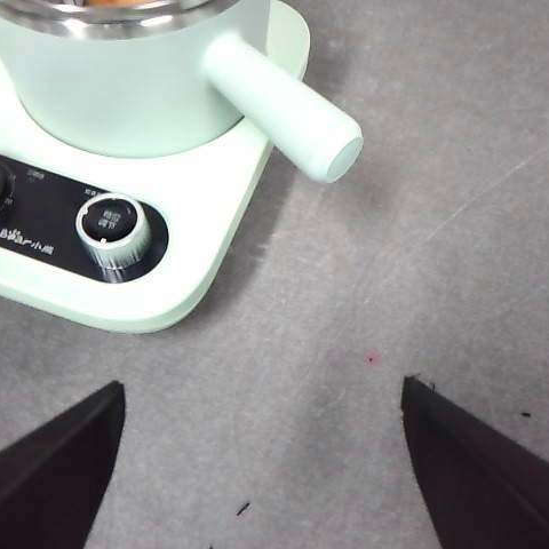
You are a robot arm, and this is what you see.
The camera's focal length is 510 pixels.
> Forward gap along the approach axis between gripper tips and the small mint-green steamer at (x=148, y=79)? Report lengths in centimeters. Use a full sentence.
Ignoring sideways offset, the small mint-green steamer at (x=148, y=79) is ahead of the fingertips along the approach axis by 15.7 centimeters.
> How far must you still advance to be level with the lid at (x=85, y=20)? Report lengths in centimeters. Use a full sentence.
Looking down the gripper's axis, the fingertips are behind the lid at (x=85, y=20) by 13.7 centimeters.
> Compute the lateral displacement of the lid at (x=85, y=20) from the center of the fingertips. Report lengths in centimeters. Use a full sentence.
To line the gripper up with the lid at (x=85, y=20), it needs to move 7.5 centimeters to the left.
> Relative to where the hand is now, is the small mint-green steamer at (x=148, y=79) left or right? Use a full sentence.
Compared with the jaws, the small mint-green steamer at (x=148, y=79) is off to the left.
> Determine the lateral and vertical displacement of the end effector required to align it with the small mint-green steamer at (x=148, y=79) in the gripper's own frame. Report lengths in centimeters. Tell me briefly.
You'd move 5.5 centimeters to the left and 6.9 centimeters up.
